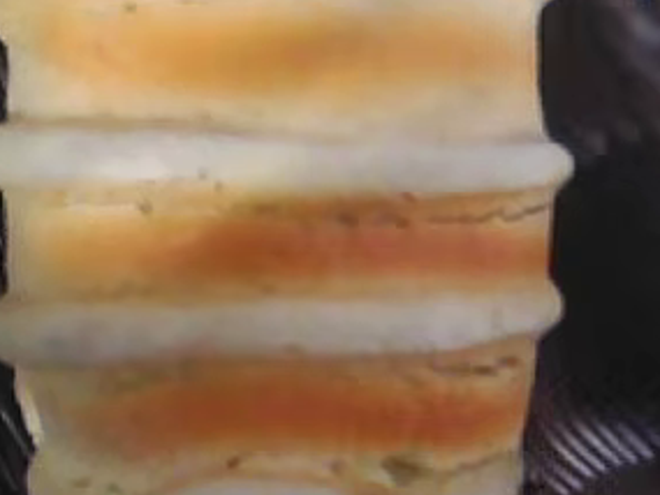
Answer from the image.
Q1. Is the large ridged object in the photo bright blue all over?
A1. No, it isn't blue.

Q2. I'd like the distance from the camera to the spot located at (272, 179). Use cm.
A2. approximately 9.9 cm

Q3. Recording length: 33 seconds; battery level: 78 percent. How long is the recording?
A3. The recording is 33 seconds long.

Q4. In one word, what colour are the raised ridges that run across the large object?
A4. White

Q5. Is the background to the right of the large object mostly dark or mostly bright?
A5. Mostly dark

